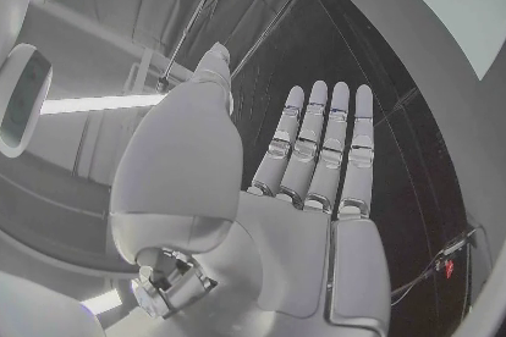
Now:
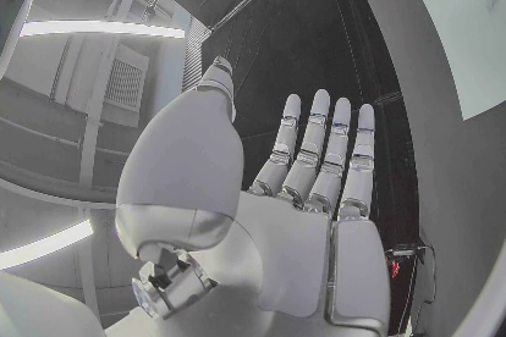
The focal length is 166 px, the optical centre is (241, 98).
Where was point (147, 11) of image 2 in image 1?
[160, 82]
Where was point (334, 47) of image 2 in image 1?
[341, 69]
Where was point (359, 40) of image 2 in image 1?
[364, 53]
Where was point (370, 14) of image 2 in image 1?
[368, 23]
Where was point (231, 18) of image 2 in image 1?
[240, 73]
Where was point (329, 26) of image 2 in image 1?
[332, 51]
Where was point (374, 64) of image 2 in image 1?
[383, 69]
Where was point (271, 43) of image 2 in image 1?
[282, 85]
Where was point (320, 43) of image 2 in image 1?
[328, 70]
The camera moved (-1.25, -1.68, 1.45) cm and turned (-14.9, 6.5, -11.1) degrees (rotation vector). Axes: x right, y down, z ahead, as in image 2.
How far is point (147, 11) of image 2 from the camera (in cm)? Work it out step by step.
In image 1: (160, 82)
Lens distortion: too large to triangulate
Depth by eye ≈ 86.3 cm
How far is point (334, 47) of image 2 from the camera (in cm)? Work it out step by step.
In image 1: (341, 69)
Lens distortion: too large to triangulate
Depth by eye ≈ 83.0 cm
